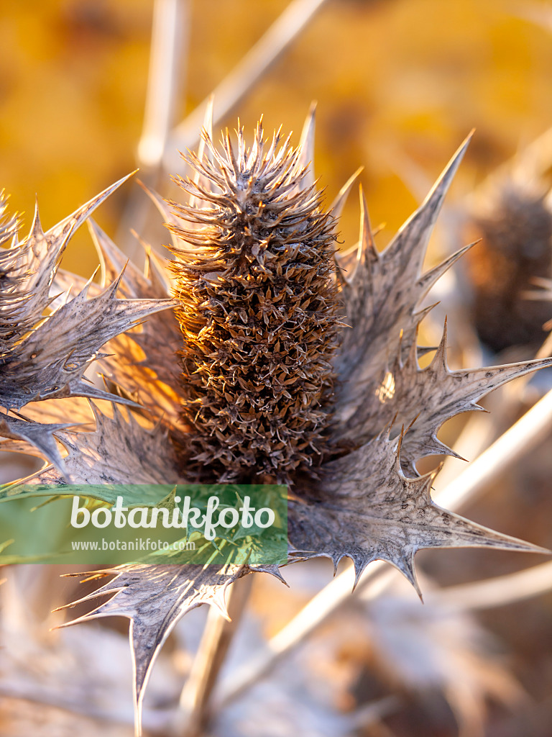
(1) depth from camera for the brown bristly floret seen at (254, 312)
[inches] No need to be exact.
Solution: Roughly 3 in from the viewpoint.
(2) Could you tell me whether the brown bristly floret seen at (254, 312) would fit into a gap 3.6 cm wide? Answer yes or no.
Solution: yes
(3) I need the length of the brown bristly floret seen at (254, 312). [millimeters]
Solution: 39 mm, roughly.
